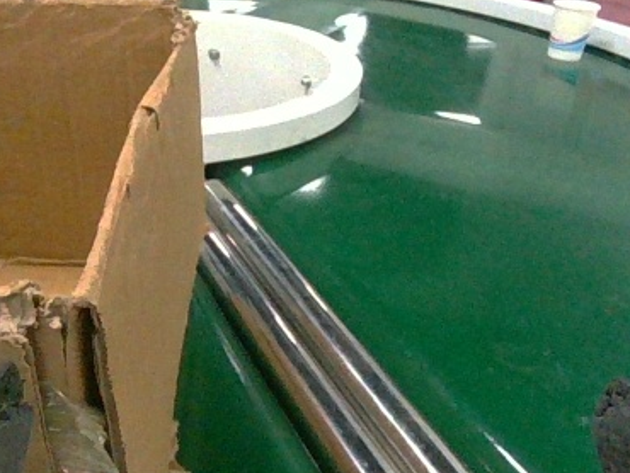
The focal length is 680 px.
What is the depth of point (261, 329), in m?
0.488
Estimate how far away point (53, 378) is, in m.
0.152
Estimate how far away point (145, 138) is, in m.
0.249
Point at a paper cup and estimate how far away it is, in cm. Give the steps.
Location: (572, 26)
Edge pixels: (569, 60), (577, 1)
Span in the image = √((577 - 569)² + (60 - 1)²) = 60 px
Physical span ≈ 9.4 cm
Depth = focal length × physical span / span in the image = 680 × 9.4 / 60 = 106.5 cm
